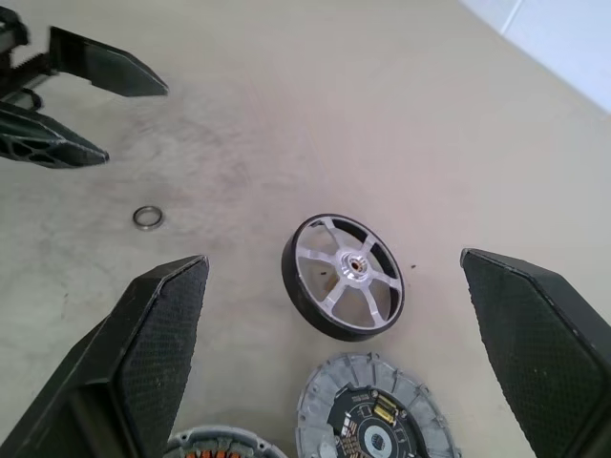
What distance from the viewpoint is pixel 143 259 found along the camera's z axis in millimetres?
227

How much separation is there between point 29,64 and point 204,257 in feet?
0.643

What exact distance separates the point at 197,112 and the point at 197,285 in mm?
263

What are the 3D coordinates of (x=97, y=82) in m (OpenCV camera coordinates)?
(-0.123, -0.089, 0.228)

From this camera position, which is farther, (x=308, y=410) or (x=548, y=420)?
(x=308, y=410)

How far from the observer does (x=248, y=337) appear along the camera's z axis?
210 millimetres

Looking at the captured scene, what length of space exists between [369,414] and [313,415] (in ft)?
0.103

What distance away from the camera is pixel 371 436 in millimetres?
177

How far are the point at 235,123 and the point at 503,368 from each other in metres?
0.288

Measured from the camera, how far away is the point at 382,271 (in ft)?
0.806

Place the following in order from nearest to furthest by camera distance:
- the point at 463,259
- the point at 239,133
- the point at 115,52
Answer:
the point at 463,259 → the point at 115,52 → the point at 239,133

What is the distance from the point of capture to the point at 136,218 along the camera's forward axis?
244mm

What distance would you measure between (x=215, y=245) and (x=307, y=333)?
0.267 ft

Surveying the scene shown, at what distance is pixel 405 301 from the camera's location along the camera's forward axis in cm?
24.0

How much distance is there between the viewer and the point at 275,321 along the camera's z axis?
0.218m

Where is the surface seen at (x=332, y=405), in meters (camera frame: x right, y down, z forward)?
(0.016, 0.086, 0.180)

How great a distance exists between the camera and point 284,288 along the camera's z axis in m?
0.232

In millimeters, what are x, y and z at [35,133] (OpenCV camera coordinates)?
(-123, -44, 175)

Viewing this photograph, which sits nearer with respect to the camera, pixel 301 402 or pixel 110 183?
pixel 301 402

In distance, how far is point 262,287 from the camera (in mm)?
230

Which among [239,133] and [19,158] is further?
[239,133]

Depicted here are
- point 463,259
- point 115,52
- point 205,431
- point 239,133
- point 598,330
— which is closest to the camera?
point 598,330
